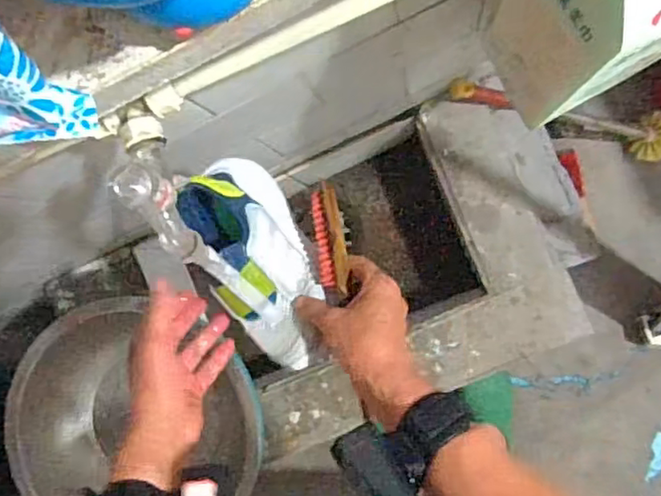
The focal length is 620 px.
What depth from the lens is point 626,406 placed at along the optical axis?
115.2 cm

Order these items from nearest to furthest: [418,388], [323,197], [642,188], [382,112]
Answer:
[418,388], [323,197], [382,112], [642,188]

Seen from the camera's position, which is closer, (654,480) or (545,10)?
(545,10)

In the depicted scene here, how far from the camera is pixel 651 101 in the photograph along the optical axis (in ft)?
3.43

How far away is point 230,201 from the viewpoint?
0.55m

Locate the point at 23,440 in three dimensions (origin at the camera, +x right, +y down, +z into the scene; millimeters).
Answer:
(-448, 280, 898)

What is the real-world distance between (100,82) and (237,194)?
0.953 feet

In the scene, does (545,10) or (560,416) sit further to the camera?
(560,416)

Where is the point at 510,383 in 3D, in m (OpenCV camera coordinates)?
(0.342, 0.257, 1.169)

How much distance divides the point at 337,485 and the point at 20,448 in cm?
46.4

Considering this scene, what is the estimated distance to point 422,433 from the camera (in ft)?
1.38

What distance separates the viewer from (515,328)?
943 mm

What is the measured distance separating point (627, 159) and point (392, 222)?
1.426 feet

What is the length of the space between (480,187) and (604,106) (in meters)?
0.32

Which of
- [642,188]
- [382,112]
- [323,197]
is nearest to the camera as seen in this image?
[323,197]

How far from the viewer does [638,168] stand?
3.628 ft

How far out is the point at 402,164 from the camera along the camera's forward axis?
1.15 m

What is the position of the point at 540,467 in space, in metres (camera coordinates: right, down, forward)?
(0.398, 0.417, 1.169)

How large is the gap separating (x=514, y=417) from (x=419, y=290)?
303 millimetres

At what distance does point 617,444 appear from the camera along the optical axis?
115.6 centimetres

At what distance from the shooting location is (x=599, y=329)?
45.35 inches

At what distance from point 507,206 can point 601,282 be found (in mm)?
353

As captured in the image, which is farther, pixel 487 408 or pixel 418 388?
pixel 487 408
